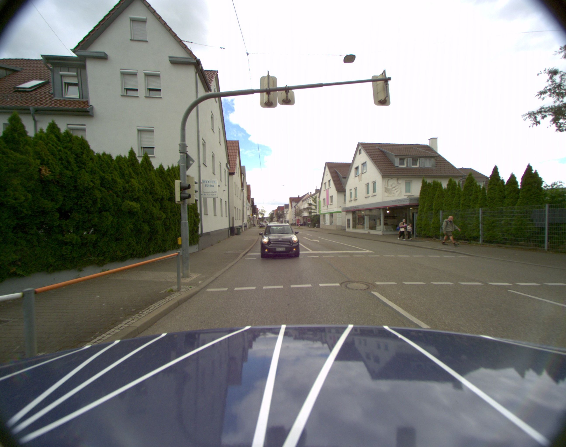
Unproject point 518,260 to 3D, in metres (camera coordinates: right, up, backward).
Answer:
(9.86, -1.45, -8.36)

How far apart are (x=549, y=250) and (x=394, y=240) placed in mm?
8207

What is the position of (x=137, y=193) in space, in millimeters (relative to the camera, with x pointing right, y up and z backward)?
(-4649, 1008, -6301)

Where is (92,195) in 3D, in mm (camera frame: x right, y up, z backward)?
(-4935, 771, -5110)

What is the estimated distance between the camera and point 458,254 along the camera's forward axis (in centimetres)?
977

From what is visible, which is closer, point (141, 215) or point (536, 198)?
point (141, 215)

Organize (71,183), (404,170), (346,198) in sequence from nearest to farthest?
(71,183) < (404,170) < (346,198)

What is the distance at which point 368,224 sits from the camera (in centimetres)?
2414

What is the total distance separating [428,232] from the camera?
14972mm

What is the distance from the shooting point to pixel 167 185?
777cm

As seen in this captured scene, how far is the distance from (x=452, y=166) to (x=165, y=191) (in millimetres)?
28563

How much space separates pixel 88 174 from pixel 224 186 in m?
12.9

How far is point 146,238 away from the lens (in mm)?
6855

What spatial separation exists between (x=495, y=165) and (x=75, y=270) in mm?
18486

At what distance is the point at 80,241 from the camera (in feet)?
16.1

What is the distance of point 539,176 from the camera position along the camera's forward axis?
9.53 meters

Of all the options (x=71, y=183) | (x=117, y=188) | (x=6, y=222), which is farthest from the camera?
(x=117, y=188)

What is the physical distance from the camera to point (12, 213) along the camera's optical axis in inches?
147

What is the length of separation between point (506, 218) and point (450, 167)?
49.4 ft

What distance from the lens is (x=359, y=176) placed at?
25679mm

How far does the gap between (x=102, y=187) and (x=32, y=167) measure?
136 centimetres

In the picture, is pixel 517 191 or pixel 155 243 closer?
pixel 155 243

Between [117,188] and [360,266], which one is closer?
[117,188]
